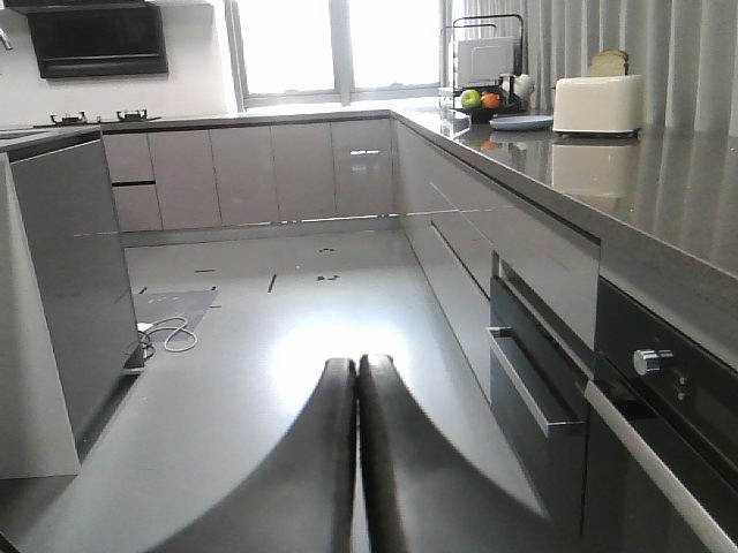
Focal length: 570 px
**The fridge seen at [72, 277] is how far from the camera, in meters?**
1.657 meters

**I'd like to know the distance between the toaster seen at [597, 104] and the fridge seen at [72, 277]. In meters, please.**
1.537 meters

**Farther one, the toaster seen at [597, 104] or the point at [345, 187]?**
the point at [345, 187]

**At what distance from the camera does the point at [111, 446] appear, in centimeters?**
171.2 centimeters

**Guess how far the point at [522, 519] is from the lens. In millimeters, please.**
63 millimeters

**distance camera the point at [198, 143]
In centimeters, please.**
374.5 centimeters

